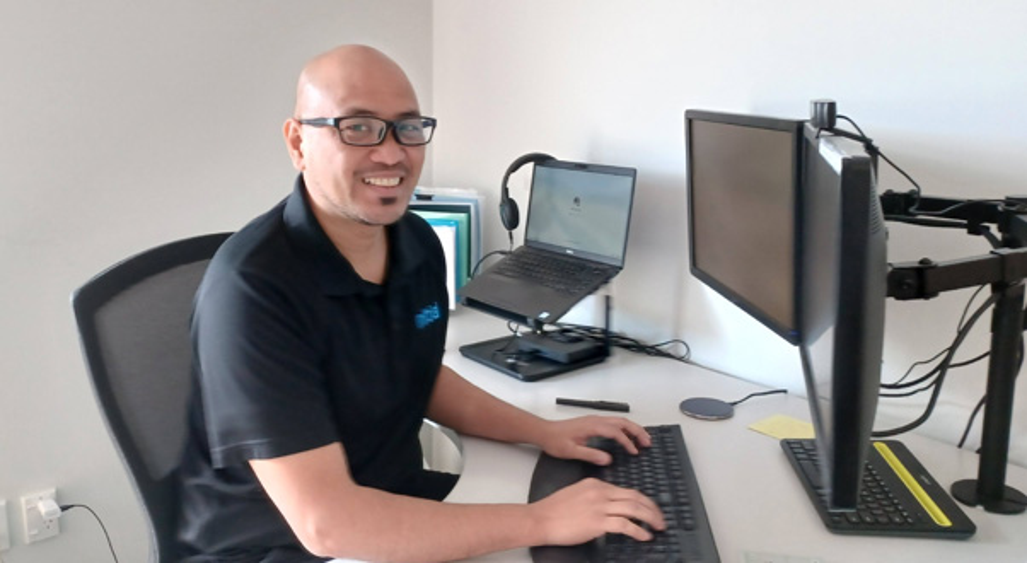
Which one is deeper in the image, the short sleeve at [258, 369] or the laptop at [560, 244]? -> the laptop
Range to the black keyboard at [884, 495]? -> 4.3 feet
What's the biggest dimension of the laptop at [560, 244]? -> 1.0 feet
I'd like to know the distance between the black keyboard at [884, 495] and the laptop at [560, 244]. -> 2.5 feet
